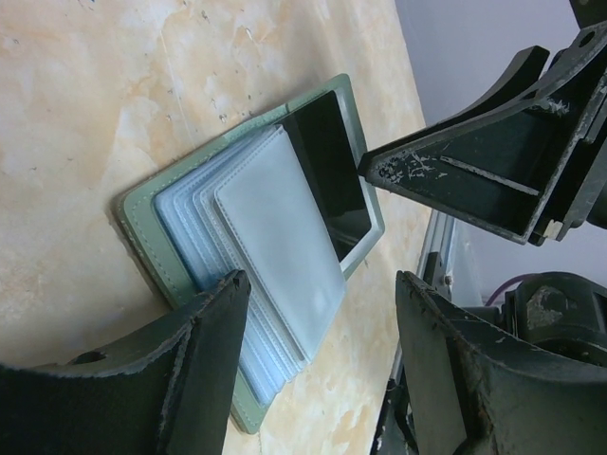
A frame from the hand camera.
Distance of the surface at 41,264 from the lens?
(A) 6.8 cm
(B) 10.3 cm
B
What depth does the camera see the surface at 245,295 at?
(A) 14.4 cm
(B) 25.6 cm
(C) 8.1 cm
A
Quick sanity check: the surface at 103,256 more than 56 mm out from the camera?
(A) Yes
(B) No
A
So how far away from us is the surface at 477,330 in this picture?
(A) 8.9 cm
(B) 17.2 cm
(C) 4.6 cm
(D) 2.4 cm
A
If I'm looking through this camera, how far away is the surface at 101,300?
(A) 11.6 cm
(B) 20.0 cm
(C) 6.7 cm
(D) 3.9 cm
A
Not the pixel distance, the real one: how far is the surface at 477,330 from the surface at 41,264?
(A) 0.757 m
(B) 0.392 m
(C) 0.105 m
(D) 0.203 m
C
